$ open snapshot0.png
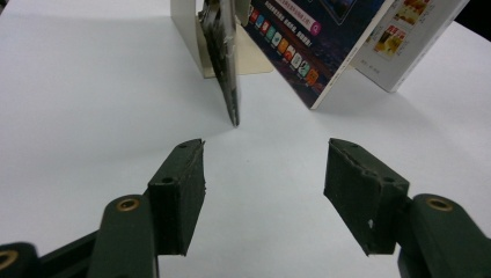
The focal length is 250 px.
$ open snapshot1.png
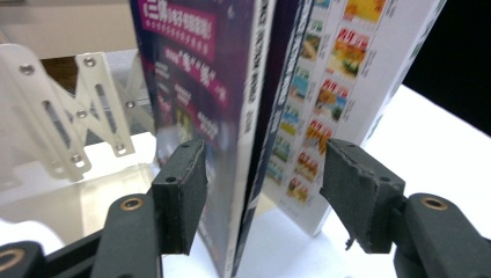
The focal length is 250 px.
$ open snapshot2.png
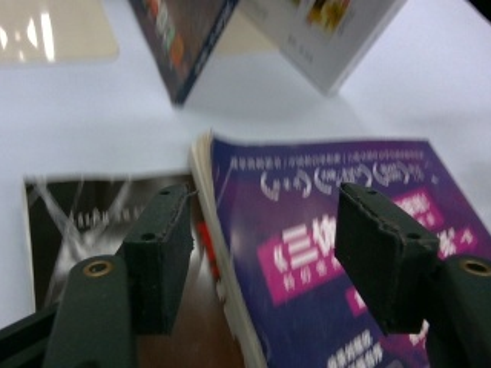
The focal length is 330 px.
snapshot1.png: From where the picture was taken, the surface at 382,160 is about 14.5 inches away.
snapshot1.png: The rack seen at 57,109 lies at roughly 9.7 inches from the camera.
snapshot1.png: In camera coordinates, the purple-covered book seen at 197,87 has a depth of 6.5 inches.
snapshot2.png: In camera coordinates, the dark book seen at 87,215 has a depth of 5.3 inches.
